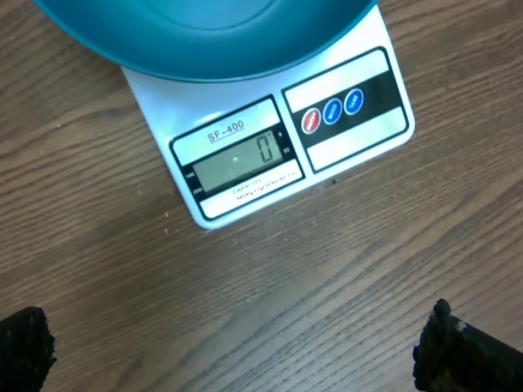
* **gripper advance to level with the white scale near (260, 136):** 15 centimetres.
* **pre-approach fingertip alignment for the glossy blue bowl near (205, 29):** Left 2 centimetres / up 6 centimetres.
* **left/right shift for the white scale near (260, 136):** Right 1 centimetre.
* **L/R of the red button near (311, 119) w.r.t. gripper:** Right.
* **the red button near (311, 119) approach depth from the jaw tips:** 16 centimetres.
